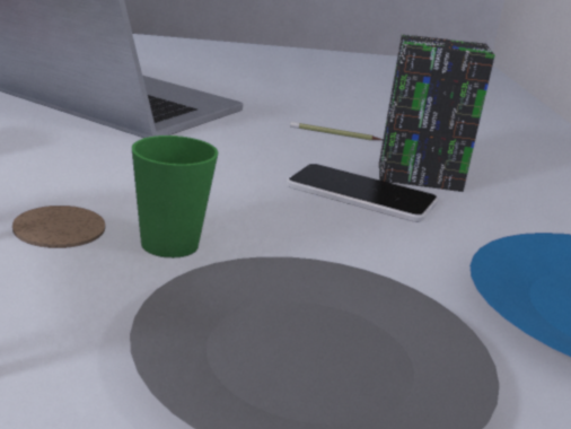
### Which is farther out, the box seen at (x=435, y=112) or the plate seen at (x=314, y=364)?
The box

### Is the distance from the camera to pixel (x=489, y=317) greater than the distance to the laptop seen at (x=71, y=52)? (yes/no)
No

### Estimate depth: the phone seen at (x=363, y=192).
850 millimetres

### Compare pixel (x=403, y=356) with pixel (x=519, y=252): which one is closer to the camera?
Pixel (x=403, y=356)

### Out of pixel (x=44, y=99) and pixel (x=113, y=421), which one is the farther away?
Pixel (x=44, y=99)

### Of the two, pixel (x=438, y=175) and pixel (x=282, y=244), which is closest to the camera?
Pixel (x=282, y=244)

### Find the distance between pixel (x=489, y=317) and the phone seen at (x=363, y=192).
248 millimetres

